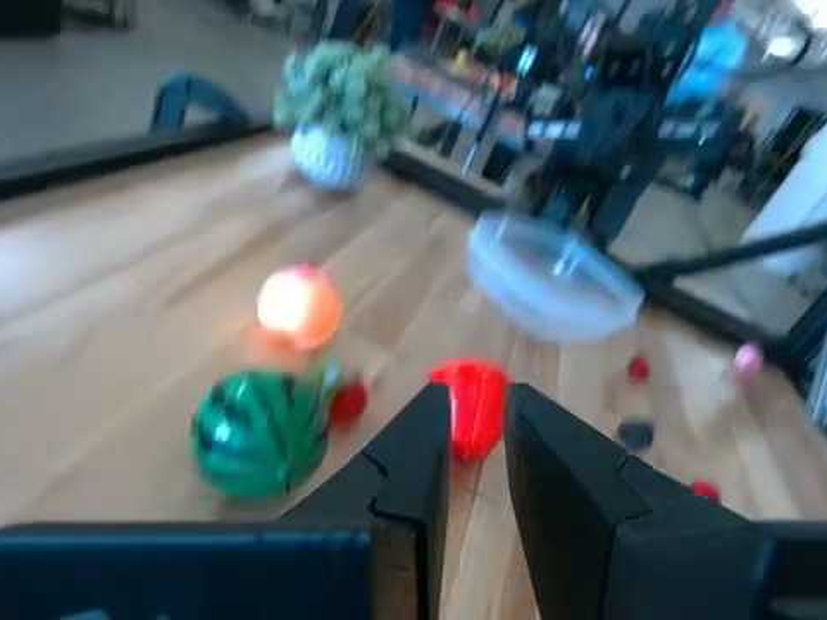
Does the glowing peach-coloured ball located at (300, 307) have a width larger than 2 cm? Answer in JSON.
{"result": true}
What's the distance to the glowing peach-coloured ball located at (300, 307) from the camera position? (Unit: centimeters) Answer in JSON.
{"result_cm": 35.0}
